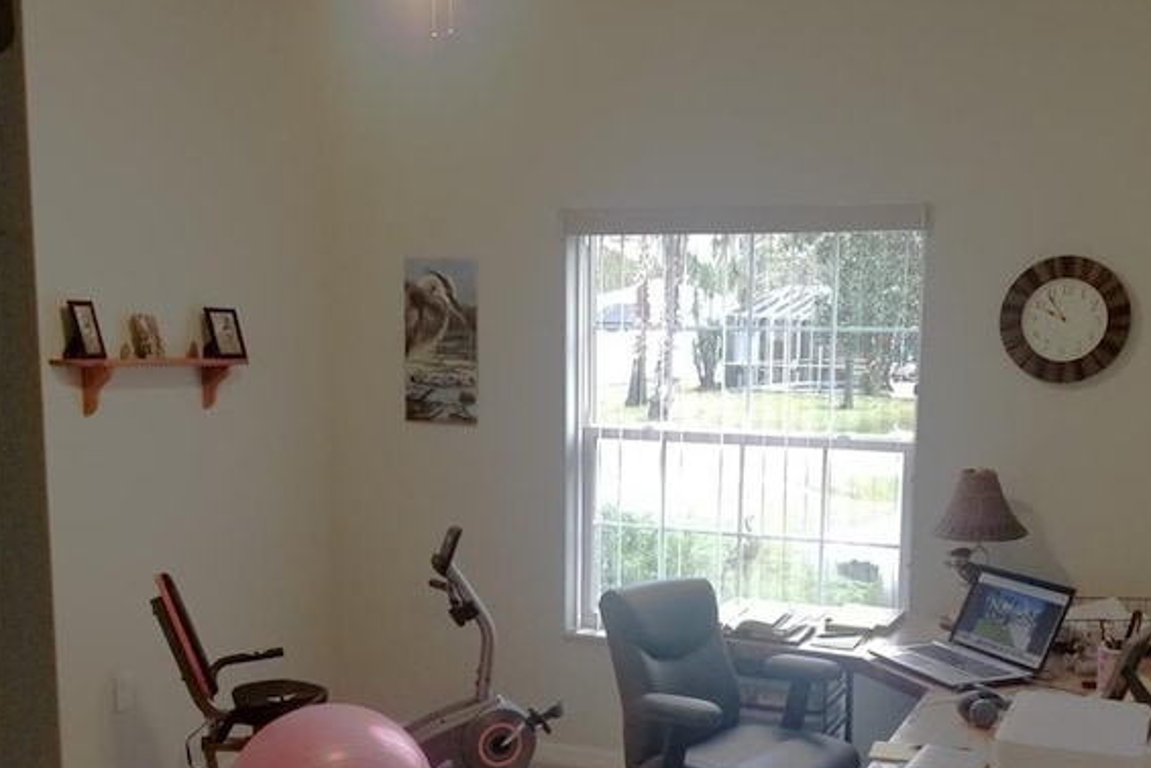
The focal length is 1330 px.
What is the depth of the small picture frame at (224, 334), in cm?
452.7
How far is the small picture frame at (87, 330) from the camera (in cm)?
391.8
